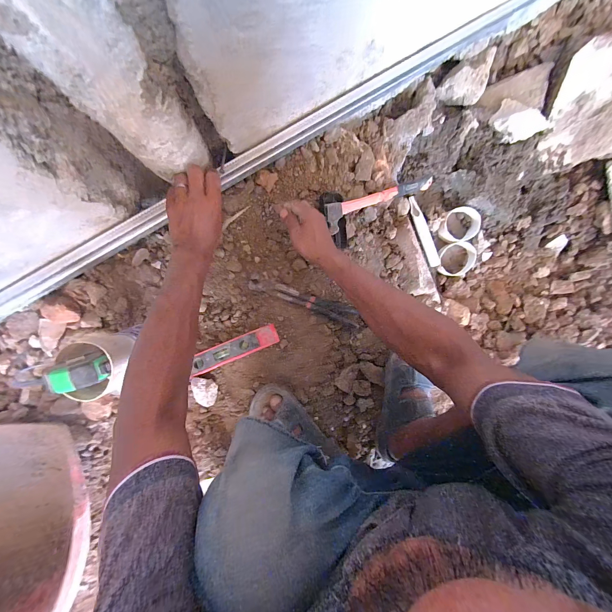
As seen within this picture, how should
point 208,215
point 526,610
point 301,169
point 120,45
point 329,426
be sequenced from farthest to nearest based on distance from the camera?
point 329,426 > point 301,169 > point 208,215 > point 120,45 > point 526,610

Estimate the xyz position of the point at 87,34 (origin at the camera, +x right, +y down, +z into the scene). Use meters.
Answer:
(-0.146, -0.182, 0.182)

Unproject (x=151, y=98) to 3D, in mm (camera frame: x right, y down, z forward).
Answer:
(-144, -194, 254)

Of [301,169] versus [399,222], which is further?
[399,222]

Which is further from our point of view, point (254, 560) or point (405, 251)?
point (405, 251)

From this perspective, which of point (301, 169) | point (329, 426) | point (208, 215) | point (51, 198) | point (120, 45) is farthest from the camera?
point (329, 426)

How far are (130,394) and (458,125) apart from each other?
0.834m

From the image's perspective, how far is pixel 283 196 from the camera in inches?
21.50

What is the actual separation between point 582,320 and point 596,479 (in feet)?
2.347

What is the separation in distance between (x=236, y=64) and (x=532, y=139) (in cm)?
72.8

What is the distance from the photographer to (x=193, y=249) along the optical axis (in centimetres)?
39.1

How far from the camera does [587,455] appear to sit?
0.192 meters

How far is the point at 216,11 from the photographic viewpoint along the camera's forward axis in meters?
0.207

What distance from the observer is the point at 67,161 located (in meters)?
0.283

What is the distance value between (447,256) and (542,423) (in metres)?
0.587

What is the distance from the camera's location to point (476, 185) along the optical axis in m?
0.645

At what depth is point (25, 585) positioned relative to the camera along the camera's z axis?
0.498 m

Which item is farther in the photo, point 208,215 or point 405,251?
point 405,251

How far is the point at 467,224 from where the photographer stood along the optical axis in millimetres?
709

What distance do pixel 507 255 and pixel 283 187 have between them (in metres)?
0.616

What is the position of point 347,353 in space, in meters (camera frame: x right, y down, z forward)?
(0.091, 0.103, 0.596)

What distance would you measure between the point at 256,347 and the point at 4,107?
1.391 ft

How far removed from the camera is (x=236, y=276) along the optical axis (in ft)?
1.716
